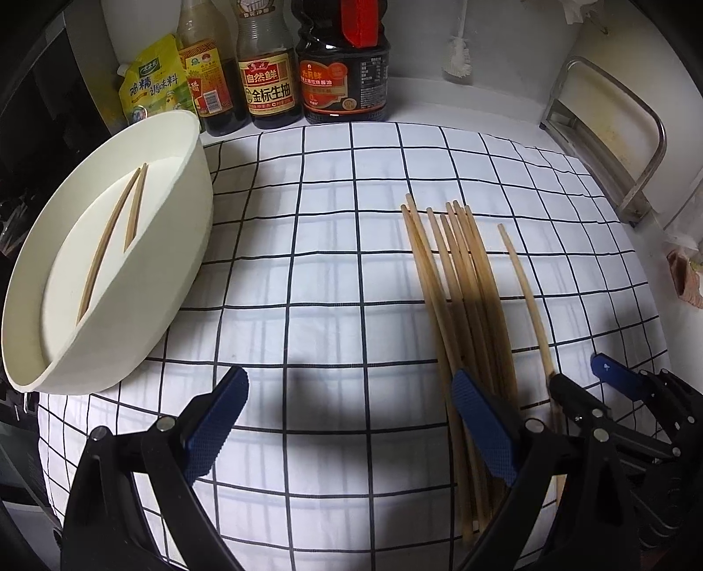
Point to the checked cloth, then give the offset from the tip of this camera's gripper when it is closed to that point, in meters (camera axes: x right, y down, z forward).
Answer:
[307, 264], offset (-0.030, -0.056, 0.052)

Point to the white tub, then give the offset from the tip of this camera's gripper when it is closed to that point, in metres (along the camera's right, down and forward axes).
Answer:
[131, 281], offset (-0.109, -0.041, -0.029)

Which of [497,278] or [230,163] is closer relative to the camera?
[497,278]

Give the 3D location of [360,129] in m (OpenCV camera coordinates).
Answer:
(0.009, -0.163, 0.230)

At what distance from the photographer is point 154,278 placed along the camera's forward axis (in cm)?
11.9

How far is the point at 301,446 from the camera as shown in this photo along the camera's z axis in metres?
0.132

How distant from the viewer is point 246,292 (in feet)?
0.571

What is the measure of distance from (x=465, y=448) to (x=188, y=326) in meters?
0.196

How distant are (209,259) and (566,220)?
33.0cm

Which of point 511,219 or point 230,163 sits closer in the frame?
point 511,219

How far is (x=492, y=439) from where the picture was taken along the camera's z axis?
0.071 meters

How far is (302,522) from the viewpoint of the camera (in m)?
0.110

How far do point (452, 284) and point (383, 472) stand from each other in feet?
0.413

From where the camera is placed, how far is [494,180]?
215 millimetres

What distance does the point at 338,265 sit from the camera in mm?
182

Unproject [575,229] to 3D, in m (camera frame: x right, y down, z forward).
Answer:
(0.225, -0.065, 0.193)

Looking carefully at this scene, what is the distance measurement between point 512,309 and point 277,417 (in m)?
0.169

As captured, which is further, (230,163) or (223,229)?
(230,163)

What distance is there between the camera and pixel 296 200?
0.210 m
